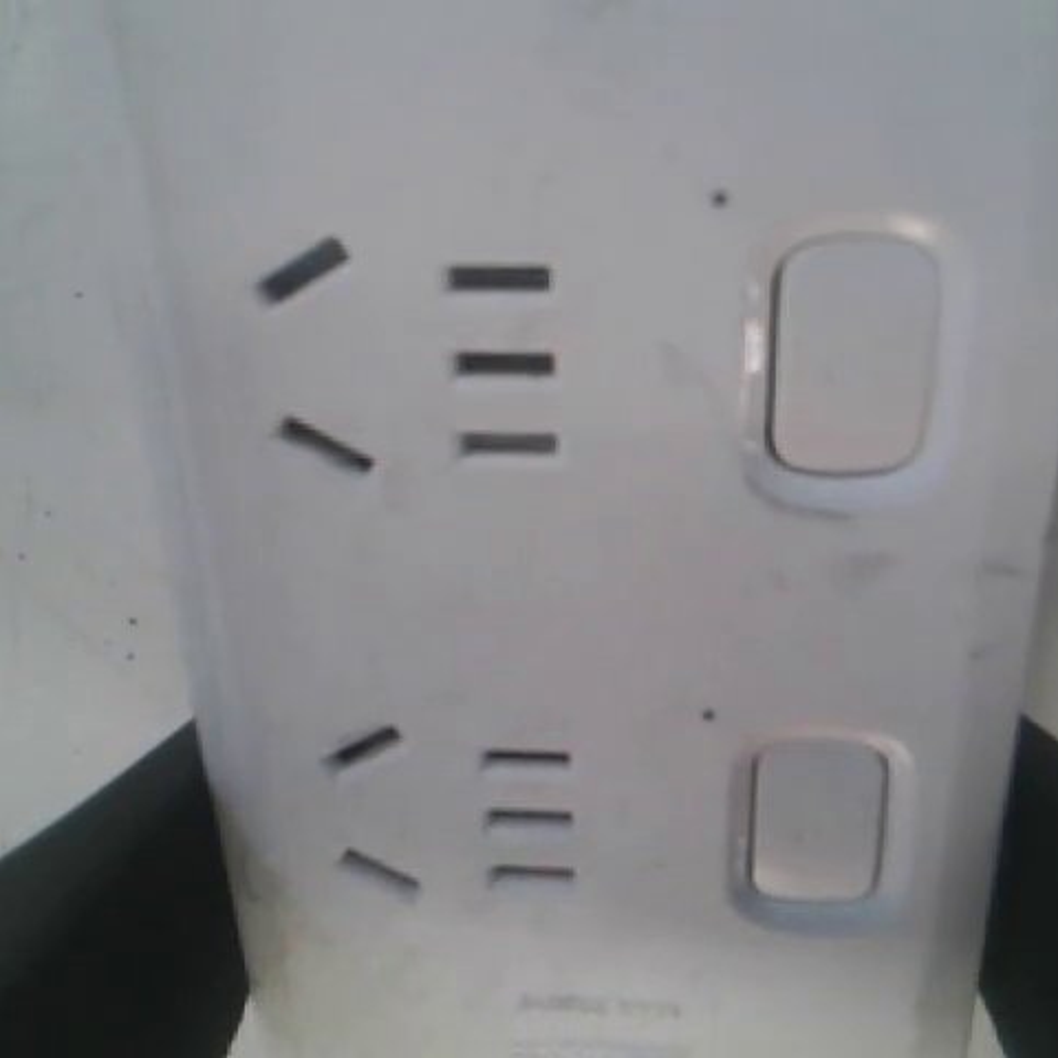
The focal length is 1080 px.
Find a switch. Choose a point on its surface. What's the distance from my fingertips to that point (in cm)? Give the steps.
Where the fingertips would meet: at (608, 769), depth ≈ 12.0 cm
Switch: at (821, 787), depth ≈ 8.3 cm
Forward = object depth − fingertip depth = 8.3 − 12.0 = -3.7 cm
Right of the fingertips ≈ 1.6 cm
Down from the fingertips ≈ -0.9 cm
Total distance = √(forward² + right² + down²) = √((-3.7)² + 1.6² + (-0.9)²) = 4.1 cm
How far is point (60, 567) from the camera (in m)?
0.128
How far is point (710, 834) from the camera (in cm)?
8.5
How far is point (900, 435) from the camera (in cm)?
7.2
